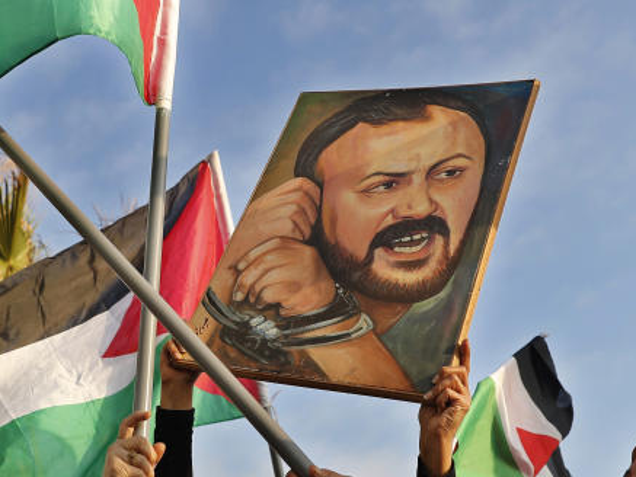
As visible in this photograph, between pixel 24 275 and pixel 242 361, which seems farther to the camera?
pixel 24 275

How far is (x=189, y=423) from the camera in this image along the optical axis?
12.5 ft

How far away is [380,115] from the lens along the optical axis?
4300 millimetres

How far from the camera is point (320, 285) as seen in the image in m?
3.95

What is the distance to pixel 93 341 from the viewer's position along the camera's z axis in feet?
16.5

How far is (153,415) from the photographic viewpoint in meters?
4.86

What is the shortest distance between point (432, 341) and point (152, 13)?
69.2 inches

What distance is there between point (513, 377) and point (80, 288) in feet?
10.9

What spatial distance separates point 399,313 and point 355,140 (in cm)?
83

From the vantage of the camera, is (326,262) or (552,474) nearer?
(326,262)

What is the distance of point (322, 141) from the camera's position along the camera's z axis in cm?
433

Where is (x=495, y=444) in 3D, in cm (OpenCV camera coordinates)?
(110, 128, 712)

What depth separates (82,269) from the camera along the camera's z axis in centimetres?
525

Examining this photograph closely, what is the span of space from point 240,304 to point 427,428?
0.83 metres

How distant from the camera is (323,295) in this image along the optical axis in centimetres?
392

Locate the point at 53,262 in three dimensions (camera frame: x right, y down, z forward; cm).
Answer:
(-127, 12, 533)

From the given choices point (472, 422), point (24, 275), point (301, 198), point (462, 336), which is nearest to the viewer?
point (462, 336)

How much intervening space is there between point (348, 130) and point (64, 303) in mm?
1697

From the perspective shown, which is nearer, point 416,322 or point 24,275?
point 416,322

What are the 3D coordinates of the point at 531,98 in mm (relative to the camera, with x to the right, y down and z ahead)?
(760, -502, 4081)

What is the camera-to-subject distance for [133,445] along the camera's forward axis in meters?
3.41

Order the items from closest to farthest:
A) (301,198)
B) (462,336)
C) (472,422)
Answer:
(462,336)
(301,198)
(472,422)

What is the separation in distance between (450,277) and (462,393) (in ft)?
1.61
